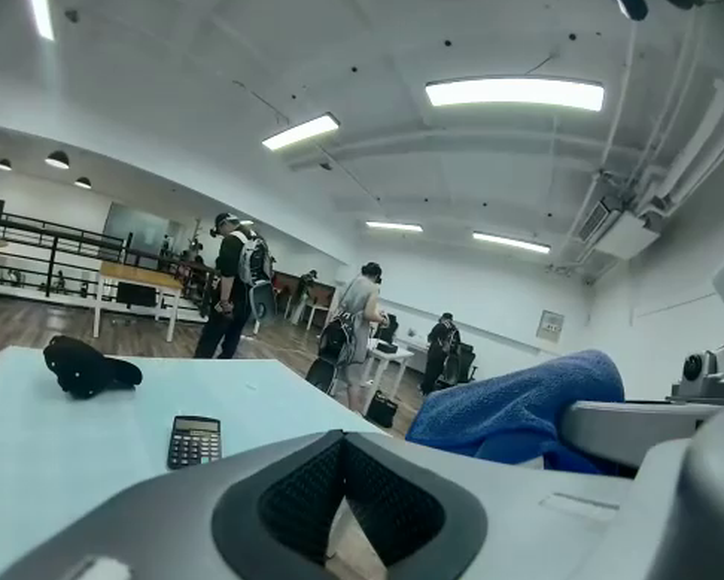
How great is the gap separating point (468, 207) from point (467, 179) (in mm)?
733

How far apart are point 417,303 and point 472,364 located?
1833 mm

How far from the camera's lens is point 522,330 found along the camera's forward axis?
4074mm

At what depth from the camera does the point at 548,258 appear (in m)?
3.80

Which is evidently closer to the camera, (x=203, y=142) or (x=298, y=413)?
(x=298, y=413)

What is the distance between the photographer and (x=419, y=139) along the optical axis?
2762 millimetres

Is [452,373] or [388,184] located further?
[388,184]

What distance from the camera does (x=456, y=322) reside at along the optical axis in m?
4.73

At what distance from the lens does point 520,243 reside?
10.129 ft

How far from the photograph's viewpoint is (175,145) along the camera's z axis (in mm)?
2426

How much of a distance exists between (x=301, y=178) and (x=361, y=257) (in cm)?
250.0

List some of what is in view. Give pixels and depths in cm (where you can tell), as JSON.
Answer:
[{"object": "dark calculator", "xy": [194, 439], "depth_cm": 35.5}, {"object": "blue cloth", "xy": [525, 407]}]

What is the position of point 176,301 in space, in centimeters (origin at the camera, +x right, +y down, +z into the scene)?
(-222.1, 8.3, 220.6)

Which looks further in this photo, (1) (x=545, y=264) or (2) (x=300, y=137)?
(1) (x=545, y=264)

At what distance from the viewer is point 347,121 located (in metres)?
2.85

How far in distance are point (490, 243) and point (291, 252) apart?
16.479 ft

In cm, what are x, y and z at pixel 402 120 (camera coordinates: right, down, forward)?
(54.1, -216.8, 256.5)

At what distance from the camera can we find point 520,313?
4.14 m
